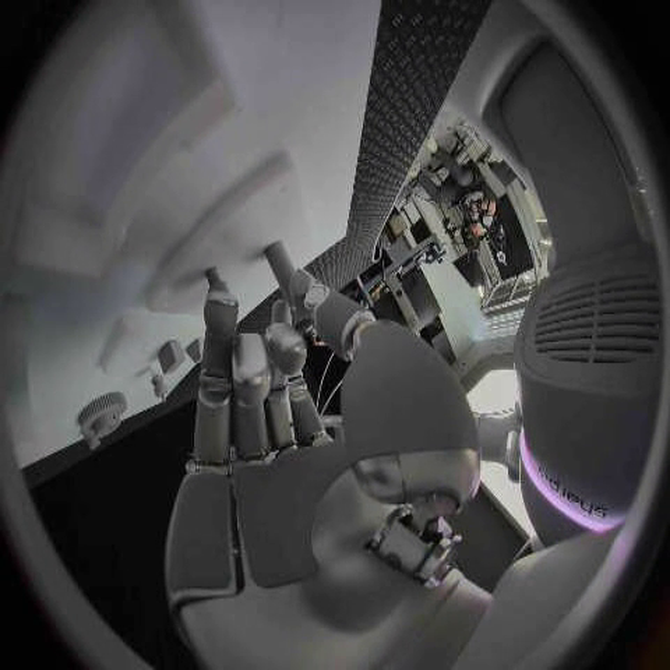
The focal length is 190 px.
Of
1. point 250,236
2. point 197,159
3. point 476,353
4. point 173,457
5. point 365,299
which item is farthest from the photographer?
point 476,353

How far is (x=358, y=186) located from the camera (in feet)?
0.516

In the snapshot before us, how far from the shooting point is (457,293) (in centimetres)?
308.9

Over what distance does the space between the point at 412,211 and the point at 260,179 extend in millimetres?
3530

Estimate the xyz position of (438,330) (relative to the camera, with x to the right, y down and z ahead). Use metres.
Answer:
(2.230, -0.051, 3.438)

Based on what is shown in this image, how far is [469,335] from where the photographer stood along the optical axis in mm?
3185

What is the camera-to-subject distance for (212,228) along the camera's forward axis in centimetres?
8.0

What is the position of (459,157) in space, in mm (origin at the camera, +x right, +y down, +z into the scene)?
(1643, -1782, 1618)

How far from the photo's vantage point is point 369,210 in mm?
224

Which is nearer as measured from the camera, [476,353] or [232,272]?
[232,272]

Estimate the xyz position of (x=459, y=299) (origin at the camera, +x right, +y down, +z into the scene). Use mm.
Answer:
(2528, -526, 3098)

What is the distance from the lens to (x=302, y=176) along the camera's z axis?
10.0cm

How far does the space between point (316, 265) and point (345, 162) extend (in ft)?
0.545

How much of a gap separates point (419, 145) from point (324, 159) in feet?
0.419

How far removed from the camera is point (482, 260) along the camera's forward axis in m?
2.371

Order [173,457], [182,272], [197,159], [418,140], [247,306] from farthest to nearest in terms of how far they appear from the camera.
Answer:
[173,457]
[247,306]
[418,140]
[182,272]
[197,159]

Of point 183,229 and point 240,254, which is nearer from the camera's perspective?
point 183,229

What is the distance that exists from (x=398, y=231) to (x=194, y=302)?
143.7 cm

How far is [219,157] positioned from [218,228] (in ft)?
0.109

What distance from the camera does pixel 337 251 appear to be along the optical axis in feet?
0.942

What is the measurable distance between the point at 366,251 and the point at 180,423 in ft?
3.051

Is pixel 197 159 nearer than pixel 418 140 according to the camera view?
Yes

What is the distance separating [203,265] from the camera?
0.096 metres
